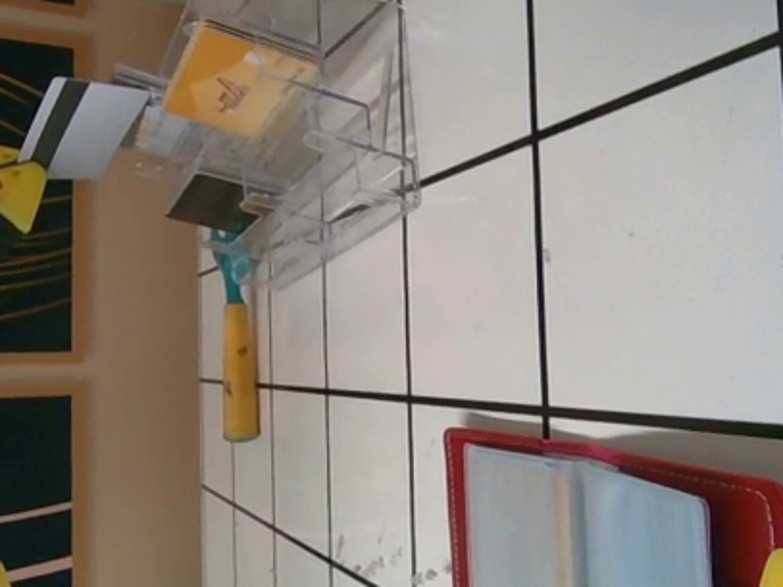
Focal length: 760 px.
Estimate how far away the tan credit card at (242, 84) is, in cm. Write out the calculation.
Actual span ≈ 5.2 cm
Edge pixels: (181, 63), (288, 101)
Apparent span = √((288 - 181)² + (101 - 63)²) = 114 px
Depth = focal length × actual span / apparent span = 760 × 5.2 / 114 = 34.7 cm
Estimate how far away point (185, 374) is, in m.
0.786
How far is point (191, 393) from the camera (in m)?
0.788
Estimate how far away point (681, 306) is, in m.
0.219
